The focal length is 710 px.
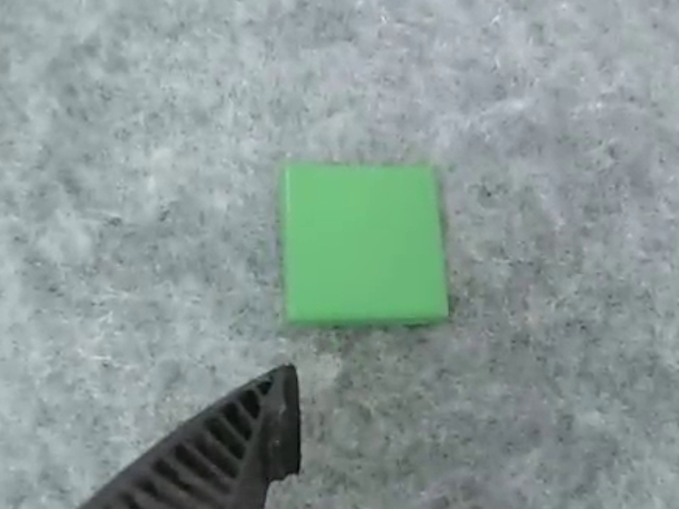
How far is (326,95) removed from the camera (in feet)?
0.58

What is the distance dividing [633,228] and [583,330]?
0.03 m

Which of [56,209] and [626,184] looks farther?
[626,184]

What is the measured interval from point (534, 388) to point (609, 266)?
0.04 meters

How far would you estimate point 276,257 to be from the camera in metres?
0.16

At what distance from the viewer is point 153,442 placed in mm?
147

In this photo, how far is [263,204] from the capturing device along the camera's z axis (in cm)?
16.6

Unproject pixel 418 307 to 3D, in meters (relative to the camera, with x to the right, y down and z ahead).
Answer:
(0.017, 0.012, 0.156)

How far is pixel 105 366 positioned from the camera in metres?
0.15

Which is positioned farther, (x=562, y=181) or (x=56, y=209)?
(x=562, y=181)

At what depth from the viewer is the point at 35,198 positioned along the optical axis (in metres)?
0.16

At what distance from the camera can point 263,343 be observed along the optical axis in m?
0.16

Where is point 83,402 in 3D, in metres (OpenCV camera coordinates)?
(-0.053, 0.031, 0.147)

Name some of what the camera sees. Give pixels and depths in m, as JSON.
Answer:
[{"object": "green square", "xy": [365, 242], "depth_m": 0.158}]

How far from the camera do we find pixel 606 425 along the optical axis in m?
0.17

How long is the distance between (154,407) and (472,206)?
88mm

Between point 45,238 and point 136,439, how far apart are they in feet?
0.16
